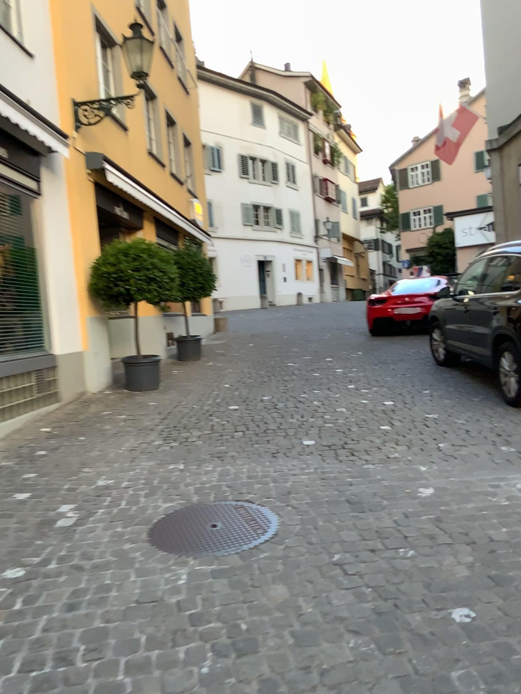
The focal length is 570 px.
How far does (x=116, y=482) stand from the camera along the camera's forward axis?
404 centimetres

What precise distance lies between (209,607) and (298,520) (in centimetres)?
94

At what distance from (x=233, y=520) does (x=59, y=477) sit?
5.41ft

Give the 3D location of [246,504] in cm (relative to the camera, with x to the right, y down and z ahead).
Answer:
(-8, 100, 349)

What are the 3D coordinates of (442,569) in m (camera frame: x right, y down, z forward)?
(0.84, 1.05, 2.62)

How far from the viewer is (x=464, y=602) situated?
2350 millimetres

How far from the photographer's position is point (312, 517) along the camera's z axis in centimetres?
325

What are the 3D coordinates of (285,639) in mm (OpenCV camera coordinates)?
(95, 1121, 2137)

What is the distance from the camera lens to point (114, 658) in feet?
6.86

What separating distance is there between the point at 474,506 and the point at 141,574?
6.30 ft

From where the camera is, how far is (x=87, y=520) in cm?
341

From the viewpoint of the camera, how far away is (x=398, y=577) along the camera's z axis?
2.56 m

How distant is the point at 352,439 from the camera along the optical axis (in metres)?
4.78

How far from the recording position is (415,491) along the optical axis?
3.60 metres

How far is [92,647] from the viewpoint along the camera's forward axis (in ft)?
7.10
